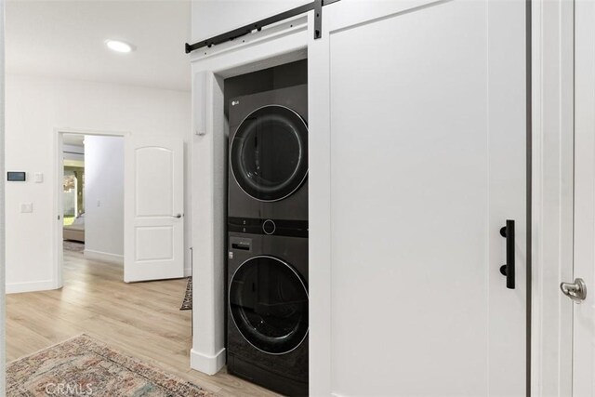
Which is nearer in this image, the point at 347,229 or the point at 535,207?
the point at 535,207

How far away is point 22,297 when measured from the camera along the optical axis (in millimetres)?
3637

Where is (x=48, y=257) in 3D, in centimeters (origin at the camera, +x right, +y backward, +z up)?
(-318, -400, -75)

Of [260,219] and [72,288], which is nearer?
[260,219]

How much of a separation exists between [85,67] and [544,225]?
4569 millimetres

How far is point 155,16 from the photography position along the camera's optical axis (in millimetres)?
2639

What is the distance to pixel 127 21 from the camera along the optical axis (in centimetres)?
273

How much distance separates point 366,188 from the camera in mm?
1478

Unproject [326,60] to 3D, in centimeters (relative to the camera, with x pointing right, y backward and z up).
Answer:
(15, -156, 69)

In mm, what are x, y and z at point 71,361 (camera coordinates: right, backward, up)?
(-1597, -2205, -1148)

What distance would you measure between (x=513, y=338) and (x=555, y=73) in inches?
37.4

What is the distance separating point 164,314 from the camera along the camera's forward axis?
10.2ft

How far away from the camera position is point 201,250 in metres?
2.07

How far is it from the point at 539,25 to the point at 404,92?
49cm

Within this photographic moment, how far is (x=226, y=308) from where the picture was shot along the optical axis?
82.9 inches

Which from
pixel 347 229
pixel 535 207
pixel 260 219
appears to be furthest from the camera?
pixel 260 219

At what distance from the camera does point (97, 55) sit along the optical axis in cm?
338

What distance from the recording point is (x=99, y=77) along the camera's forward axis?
13.2 feet

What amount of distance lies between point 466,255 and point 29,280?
4.89m

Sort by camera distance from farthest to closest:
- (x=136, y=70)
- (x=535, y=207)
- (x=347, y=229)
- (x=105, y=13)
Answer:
(x=136, y=70) > (x=105, y=13) > (x=347, y=229) > (x=535, y=207)

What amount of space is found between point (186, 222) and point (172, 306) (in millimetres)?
1548

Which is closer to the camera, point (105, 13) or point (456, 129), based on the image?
point (456, 129)

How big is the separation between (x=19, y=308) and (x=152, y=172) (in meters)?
2.08
